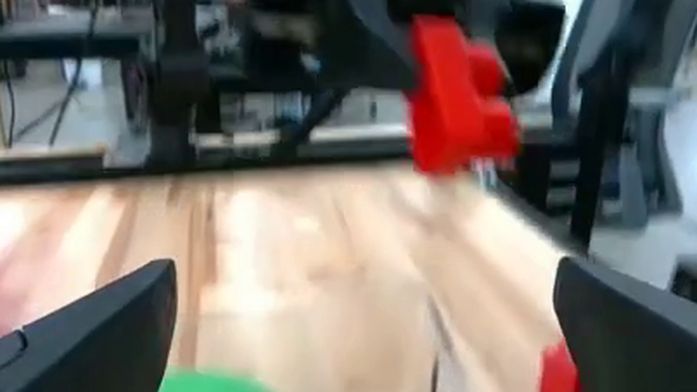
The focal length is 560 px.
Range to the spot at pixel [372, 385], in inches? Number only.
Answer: 13.6
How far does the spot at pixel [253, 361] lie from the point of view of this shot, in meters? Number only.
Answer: 0.367
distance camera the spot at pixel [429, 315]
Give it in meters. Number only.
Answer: 0.419
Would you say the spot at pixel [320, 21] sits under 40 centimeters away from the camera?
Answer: yes
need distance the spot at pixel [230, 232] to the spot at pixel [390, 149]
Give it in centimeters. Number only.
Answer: 29.1
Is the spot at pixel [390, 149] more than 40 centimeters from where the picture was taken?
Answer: yes
